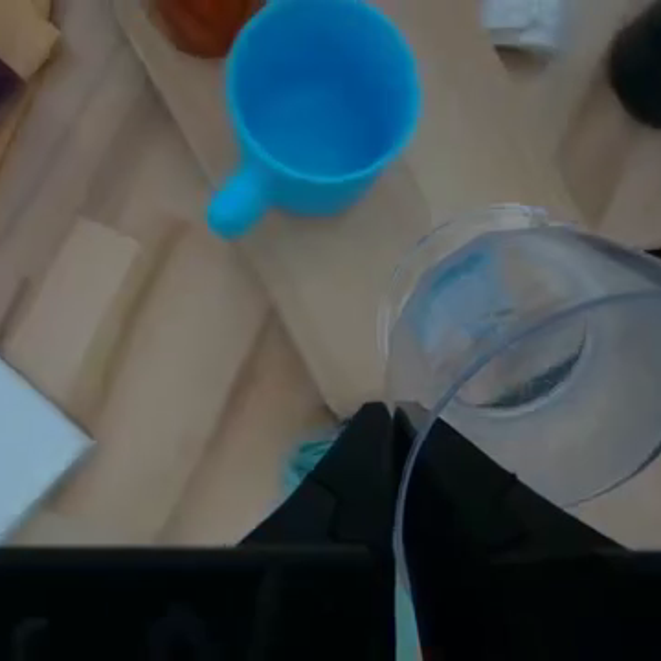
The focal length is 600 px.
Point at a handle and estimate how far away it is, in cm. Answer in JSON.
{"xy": [239, 204], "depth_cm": 26.7}
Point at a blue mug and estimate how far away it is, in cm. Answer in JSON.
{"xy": [325, 89], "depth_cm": 32.7}
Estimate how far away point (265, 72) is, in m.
0.304
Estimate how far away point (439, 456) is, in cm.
8.3
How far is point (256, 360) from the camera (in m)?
0.386
